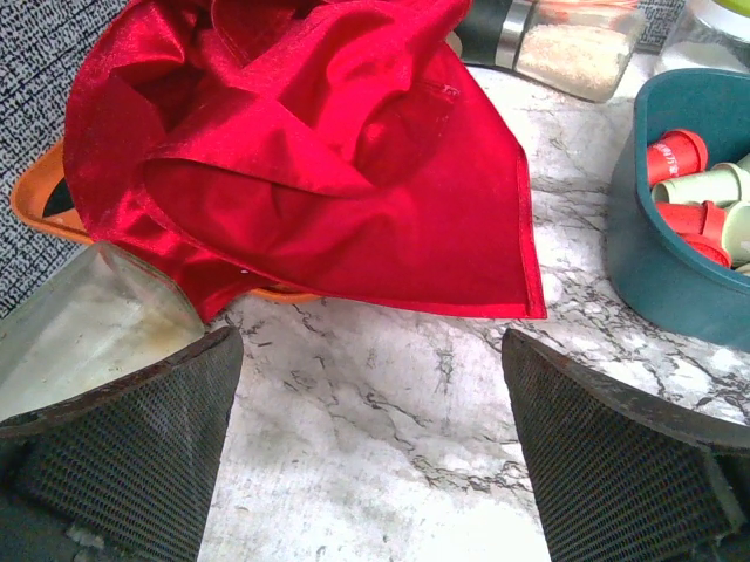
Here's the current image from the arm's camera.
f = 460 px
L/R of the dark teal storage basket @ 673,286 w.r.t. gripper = right
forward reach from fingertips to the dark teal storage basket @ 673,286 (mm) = 50
